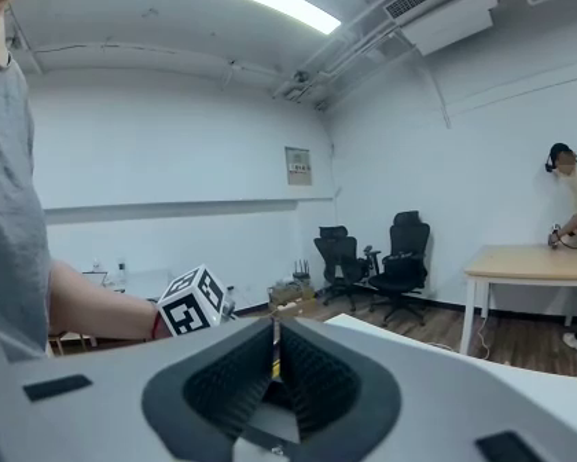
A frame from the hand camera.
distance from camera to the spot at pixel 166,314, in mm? roughly 237 mm
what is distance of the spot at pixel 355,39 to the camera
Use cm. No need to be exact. roughly 176 cm
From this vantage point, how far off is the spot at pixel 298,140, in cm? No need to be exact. roughly 287 cm
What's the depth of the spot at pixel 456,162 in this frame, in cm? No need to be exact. roughly 180 cm
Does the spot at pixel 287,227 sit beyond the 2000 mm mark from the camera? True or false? true
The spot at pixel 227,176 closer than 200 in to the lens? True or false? true
